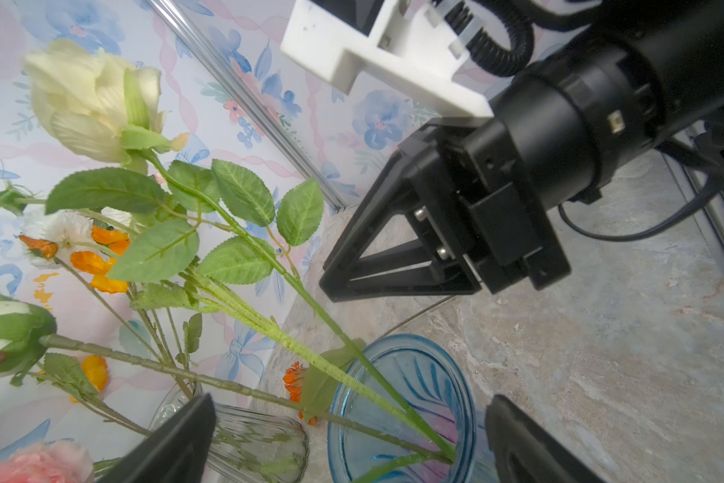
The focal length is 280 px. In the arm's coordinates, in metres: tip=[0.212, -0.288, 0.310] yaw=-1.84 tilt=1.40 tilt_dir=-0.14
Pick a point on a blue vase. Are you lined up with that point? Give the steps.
Blue vase: pixel (416, 365)
Where the gripper would land if lowered vertically: (463, 474)
Error right in the image ≈ -0.017 m
Error up in the image ≈ 0.062 m
Image right, in the arm's axes = (cos(yaw), sin(yaw)) = (cos(-1.84), sin(-1.84)) = (-0.266, -0.964)
Image up, in the arm's axes = (-sin(yaw), cos(yaw)) = (0.964, -0.266)
Move = error right × image right + error up × image up = -0.017 × (-0.266, -0.964) + 0.062 × (0.964, -0.266) = (0.064, 0.000) m
Target = tip + move = (0.212, -0.288) + (0.064, 0.000) = (0.276, -0.288) m
Distance to move = √(0.064² + 0.000²) = 0.064 m
Lined up (within 0.02 m)? 0.064 ≥ 0.02, so no
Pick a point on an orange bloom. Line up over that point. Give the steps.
Orange bloom: pixel (44, 248)
Where the gripper would land if lowered vertically: (463, 474)
Error right in the image ≈ -0.259 m
Error up in the image ≈ 0.159 m
Image right, in the arm's axes = (cos(yaw), sin(yaw)) = (cos(-1.84), sin(-1.84)) = (-0.266, -0.964)
Image up, in the arm's axes = (-sin(yaw), cos(yaw)) = (0.964, -0.266)
Move = error right × image right + error up × image up = -0.259 × (-0.266, -0.964) + 0.159 × (0.964, -0.266) = (0.222, 0.207) m
Target = tip + move = (0.212, -0.288) + (0.222, 0.207) = (0.434, -0.081) m
Distance to move = √(0.222² + 0.207²) = 0.304 m
Lined up to begin with (within 0.02 m)? 0.304 ≥ 0.02, so no
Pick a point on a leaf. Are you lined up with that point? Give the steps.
Leaf: pixel (162, 250)
Where the gripper would land if lowered vertically: (463, 474)
Error right in the image ≈ -0.110 m
Error up in the image ≈ 0.102 m
Image right, in the arm's axes = (cos(yaw), sin(yaw)) = (cos(-1.84), sin(-1.84)) = (-0.266, -0.964)
Image up, in the arm's axes = (-sin(yaw), cos(yaw)) = (0.964, -0.266)
Move = error right × image right + error up × image up = -0.110 × (-0.266, -0.964) + 0.102 × (0.964, -0.266) = (0.128, 0.079) m
Target = tip + move = (0.212, -0.288) + (0.128, 0.079) = (0.340, -0.209) m
Distance to move = √(0.128² + 0.079²) = 0.150 m
Lined up (within 0.02 m)? 0.150 ≥ 0.02, so no
